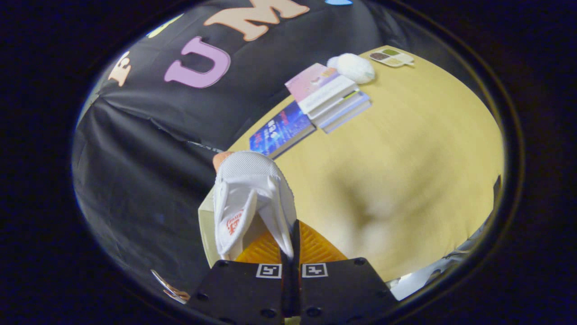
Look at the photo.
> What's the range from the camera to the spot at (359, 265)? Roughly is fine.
It's 0.06 metres away.
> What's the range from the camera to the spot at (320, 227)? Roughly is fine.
It's 0.33 metres away.
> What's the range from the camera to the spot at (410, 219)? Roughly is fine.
It's 0.21 metres away.
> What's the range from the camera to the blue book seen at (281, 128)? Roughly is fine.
It's 0.48 metres away.
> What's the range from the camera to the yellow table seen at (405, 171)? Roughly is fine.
It's 0.25 metres away.
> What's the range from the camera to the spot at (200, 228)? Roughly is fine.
It's 0.37 metres away.
